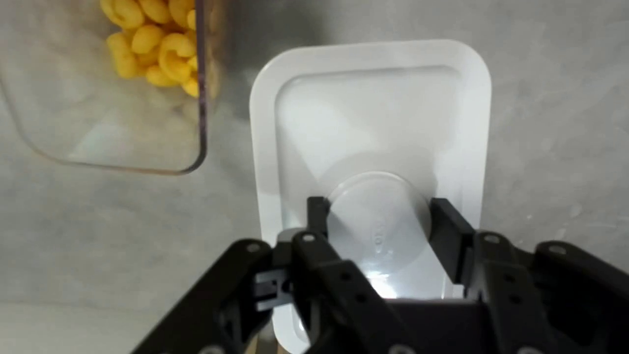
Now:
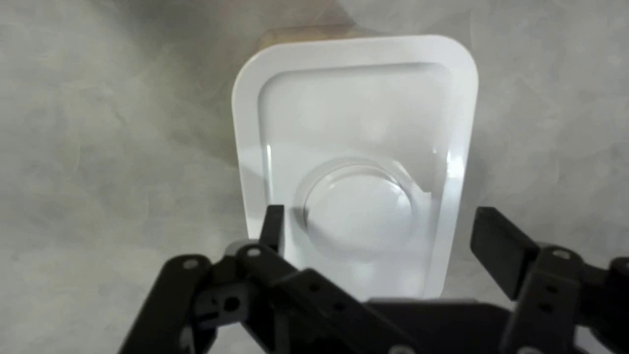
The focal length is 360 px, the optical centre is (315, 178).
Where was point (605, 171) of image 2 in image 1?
[512, 104]
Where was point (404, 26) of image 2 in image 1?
out of view
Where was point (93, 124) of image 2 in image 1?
out of view
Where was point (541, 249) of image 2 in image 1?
on the gripper
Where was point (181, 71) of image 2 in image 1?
out of view
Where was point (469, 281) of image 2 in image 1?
hidden
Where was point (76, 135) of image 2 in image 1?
out of view
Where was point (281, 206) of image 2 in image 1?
on the gripper
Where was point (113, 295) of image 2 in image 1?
out of view
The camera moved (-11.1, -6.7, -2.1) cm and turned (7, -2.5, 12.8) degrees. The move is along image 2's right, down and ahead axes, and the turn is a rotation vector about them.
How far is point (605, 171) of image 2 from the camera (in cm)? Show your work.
Match in image 1: (512, 104)
Lens distortion: small
With the camera's turn undone = (512, 104) rotated by (-7, 2.5, -12.8) degrees = (511, 104)
Disparity in x = 511 - 605 = -94 px
Pixels from centre = 511 - 315 = 196 px
Depth = (focal length · move right - pixels from centre · move ahead) / disparity = (360 · (-11.1) - 196 · (-2.1)) / (-94) = (-3996 - (-411.6)) / (-94) = -3584.4 / (-94) = 38.1 cm
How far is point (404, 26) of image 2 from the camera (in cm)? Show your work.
Match in image 1: out of view, so can't triangulate
Depth ≈ 30.0 cm
